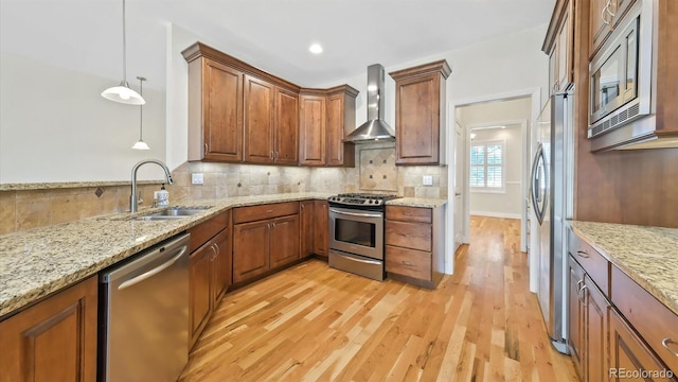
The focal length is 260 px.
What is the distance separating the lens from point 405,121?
316 cm

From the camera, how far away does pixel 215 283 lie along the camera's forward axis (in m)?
2.11

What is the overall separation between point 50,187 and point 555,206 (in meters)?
3.03

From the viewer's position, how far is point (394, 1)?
2332mm

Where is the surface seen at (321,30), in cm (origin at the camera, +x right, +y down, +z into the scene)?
(-18, -169, 277)

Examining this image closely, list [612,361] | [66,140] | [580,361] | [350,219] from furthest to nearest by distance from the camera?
[66,140], [350,219], [580,361], [612,361]

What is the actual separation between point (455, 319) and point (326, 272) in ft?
4.86

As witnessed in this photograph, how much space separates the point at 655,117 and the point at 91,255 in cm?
222

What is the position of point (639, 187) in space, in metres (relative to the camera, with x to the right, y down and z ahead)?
(1.72, -0.02, 1.51)

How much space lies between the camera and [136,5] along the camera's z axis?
233 cm

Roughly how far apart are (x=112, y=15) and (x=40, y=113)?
206cm

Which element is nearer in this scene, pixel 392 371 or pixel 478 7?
pixel 392 371

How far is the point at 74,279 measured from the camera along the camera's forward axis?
786mm

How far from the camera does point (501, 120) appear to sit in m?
4.94

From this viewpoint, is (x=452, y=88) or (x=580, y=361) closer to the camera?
(x=580, y=361)

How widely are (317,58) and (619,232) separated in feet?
10.8

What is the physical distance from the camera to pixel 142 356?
3.66 ft

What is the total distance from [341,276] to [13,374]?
8.50 feet

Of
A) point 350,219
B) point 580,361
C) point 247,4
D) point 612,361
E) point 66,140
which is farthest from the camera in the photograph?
point 66,140

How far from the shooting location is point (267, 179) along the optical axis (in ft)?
12.3

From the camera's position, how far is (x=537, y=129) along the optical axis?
8.16 feet

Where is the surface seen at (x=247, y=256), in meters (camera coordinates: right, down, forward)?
(-0.94, 0.67, 2.69)
